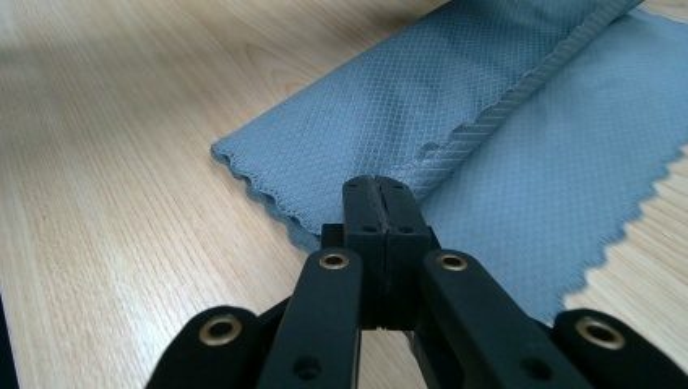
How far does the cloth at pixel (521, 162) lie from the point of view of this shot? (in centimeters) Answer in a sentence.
Looking through the camera, the cloth at pixel (521, 162) is about 14.5 cm away.

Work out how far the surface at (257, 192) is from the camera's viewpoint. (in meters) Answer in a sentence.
In camera coordinates, the surface at (257, 192) has a depth of 0.132 m.

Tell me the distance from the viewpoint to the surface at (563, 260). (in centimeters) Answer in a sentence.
In this image, the depth of the surface at (563, 260) is roughly 12.1 cm.

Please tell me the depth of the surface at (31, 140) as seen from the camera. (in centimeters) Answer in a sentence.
The surface at (31, 140) has a depth from the camera of 16.5 cm.

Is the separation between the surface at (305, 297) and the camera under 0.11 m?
Yes

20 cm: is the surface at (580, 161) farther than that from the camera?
No

